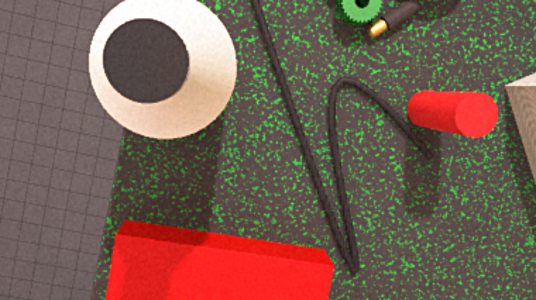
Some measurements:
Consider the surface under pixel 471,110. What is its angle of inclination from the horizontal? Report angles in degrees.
0
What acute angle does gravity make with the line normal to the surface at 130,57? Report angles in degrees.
0
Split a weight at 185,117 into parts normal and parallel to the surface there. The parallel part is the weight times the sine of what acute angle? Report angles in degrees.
63
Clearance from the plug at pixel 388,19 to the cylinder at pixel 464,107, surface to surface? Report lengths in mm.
54
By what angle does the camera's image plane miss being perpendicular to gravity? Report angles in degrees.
9
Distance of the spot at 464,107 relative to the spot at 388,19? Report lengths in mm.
100
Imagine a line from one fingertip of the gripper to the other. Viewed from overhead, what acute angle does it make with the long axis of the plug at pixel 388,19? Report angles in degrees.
31
